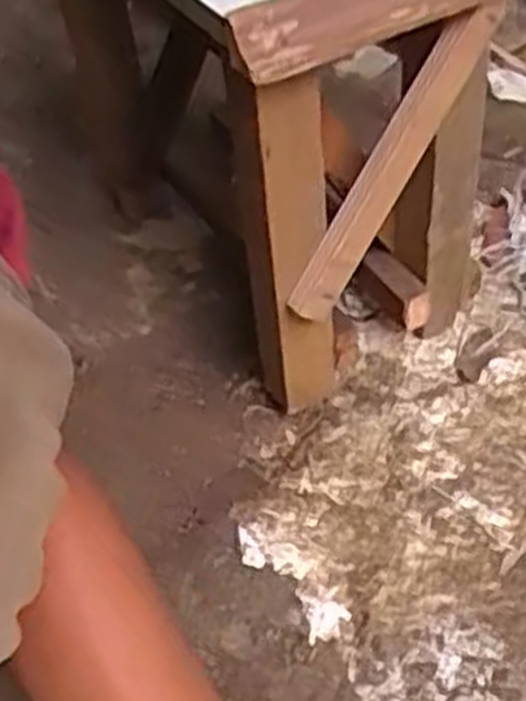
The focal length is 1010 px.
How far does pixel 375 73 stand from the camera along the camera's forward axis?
1.15 metres

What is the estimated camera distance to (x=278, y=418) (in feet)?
2.52

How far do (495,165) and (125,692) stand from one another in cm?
74.9

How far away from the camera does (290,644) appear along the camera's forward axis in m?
0.62

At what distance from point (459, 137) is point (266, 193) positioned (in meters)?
0.15

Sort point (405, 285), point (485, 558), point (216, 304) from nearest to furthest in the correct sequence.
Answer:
1. point (485, 558)
2. point (405, 285)
3. point (216, 304)

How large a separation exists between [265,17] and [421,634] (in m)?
0.37

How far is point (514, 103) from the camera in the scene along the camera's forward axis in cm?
105.8

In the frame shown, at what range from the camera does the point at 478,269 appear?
855 millimetres

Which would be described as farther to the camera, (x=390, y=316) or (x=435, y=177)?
(x=390, y=316)

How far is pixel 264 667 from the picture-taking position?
0.61m

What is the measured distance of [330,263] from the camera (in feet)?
2.12

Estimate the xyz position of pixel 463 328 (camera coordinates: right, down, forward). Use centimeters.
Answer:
(16.0, -1.8, 79.9)

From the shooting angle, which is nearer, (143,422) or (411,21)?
(411,21)

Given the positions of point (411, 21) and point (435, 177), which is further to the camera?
point (435, 177)

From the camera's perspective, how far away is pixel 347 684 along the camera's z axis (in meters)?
0.59

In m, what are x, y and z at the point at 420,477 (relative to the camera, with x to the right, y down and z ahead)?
(0.111, 0.090, 0.701)

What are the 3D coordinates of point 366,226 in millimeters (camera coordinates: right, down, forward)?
(67, -79, 646)

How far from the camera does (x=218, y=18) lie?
0.57 metres

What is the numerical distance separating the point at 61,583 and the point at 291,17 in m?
0.32

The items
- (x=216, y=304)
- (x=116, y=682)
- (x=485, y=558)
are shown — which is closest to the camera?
(x=116, y=682)

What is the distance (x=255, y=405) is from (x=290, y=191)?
0.21 metres

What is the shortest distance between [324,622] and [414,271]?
0.920 feet
